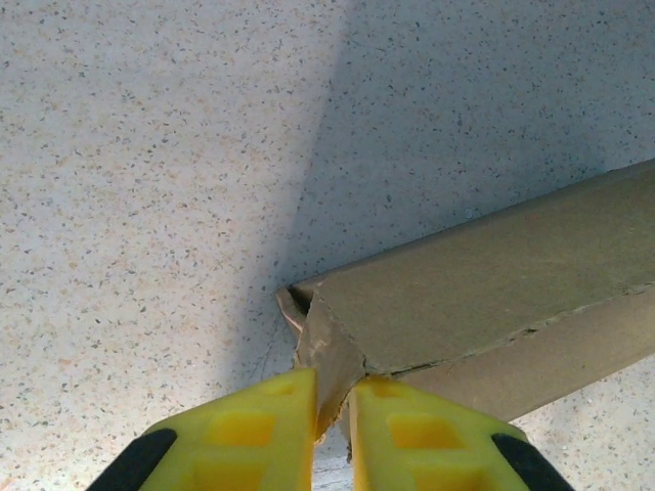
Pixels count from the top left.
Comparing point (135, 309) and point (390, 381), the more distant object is point (135, 309).
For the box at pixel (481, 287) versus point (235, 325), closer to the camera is the box at pixel (481, 287).
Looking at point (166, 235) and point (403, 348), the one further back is point (166, 235).
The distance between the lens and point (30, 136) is 258 mm.
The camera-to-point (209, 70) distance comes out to 281 mm.
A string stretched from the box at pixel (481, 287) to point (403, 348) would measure 31 mm.
